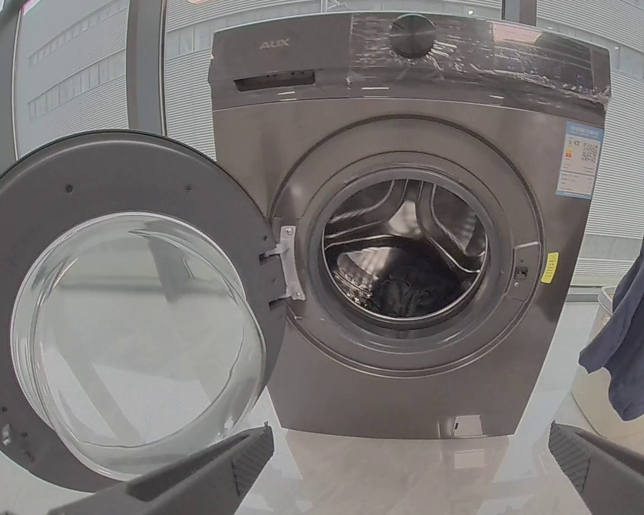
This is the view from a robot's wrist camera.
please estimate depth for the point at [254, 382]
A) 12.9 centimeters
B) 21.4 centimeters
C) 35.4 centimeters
C)
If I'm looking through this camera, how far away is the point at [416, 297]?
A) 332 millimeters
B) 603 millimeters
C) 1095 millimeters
B)
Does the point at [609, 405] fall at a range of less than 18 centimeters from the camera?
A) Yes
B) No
B)
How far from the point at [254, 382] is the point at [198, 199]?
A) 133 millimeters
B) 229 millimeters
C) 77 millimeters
B)
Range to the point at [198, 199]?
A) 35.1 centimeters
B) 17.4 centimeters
A)
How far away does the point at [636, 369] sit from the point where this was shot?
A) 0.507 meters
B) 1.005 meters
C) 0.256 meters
C)
